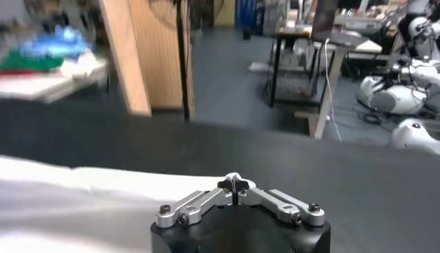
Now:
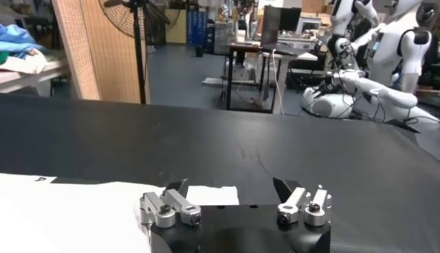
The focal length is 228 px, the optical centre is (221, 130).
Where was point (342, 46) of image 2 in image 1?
[418, 28]
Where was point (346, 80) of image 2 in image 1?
[418, 77]
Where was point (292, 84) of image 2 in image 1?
[348, 72]
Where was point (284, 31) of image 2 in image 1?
[344, 10]
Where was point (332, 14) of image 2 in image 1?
out of view
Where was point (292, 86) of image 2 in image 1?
[348, 74]
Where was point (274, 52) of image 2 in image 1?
[327, 43]
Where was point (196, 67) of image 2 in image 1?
[242, 51]
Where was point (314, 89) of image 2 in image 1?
[375, 80]
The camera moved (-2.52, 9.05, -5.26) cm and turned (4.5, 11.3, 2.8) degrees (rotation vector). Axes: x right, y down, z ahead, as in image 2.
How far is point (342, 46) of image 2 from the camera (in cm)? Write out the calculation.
Match in image 1: (418, 28)
Lens distortion: small
Corrected for the turn = (418, 28) rotated by (-4.5, -11.3, -2.8) degrees = (342, 53)
Shift in y = 53 − 46 = 7 px, too small to triangulate
Depth by eye ≈ 215.2 cm
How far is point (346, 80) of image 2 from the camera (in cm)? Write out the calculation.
Match in image 1: (418, 77)
Lens distortion: small
Corrected for the turn = (418, 77) rotated by (-4.5, -11.3, -2.8) degrees = (346, 94)
Shift in y = 94 − 80 = 14 px
Pixels from centre = 94 − 130 = -36 px
Depth = (focal length × move down − pixels from centre × move ahead) ÷ shift = (228 × 9.05 − (-36) × (-5.26)) ÷ 14 = (2063.4 − 189.36) ÷ 14 = 1874.04 ÷ 14 = 133.9 cm
